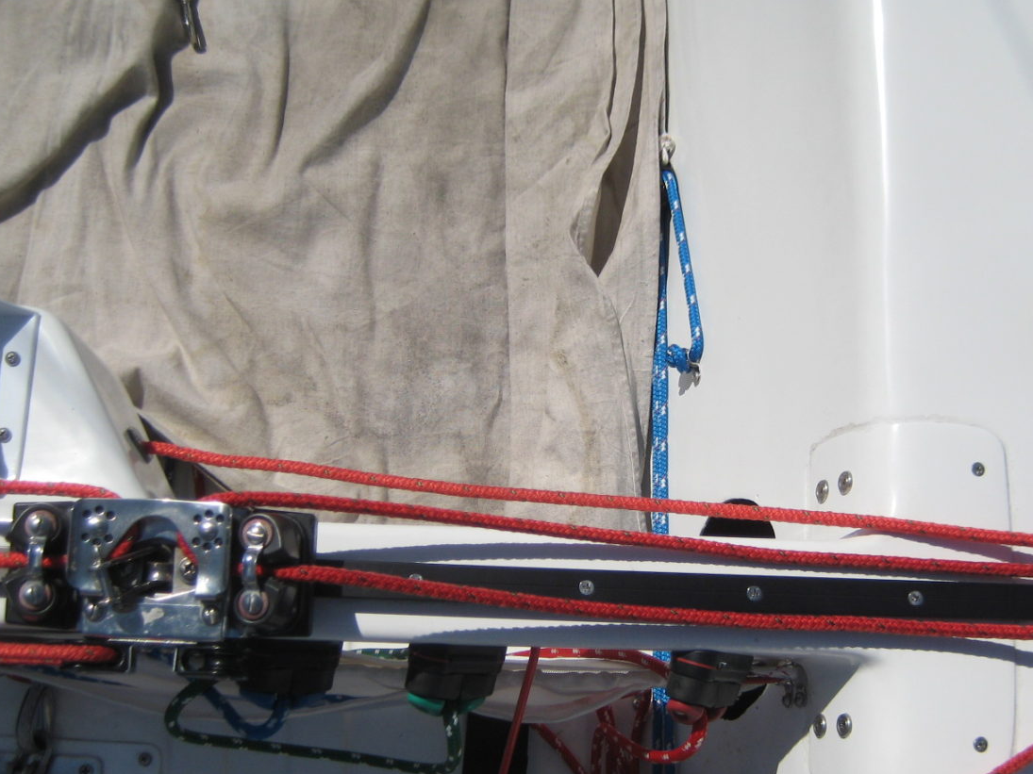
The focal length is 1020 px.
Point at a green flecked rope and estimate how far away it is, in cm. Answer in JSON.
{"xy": [314, 752], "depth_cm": 67.2}
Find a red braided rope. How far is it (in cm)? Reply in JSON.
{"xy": [674, 508], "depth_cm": 56.9}
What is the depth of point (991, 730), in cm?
56.3
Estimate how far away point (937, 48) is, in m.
0.621
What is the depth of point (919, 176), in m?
0.608
